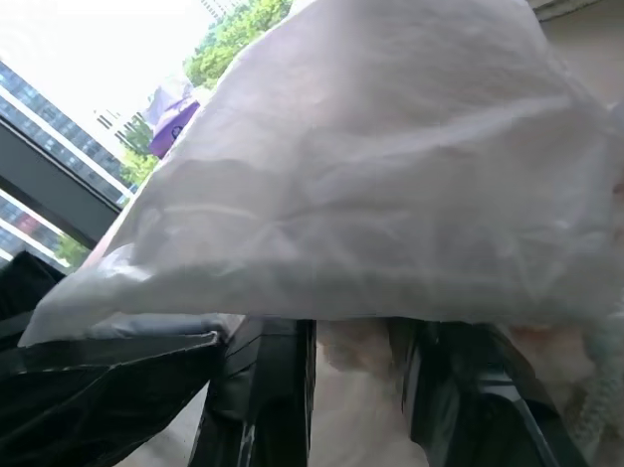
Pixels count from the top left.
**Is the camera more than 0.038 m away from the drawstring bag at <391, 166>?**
yes

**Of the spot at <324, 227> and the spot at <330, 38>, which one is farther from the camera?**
the spot at <330, 38>

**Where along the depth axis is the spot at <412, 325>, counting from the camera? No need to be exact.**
0.07 m

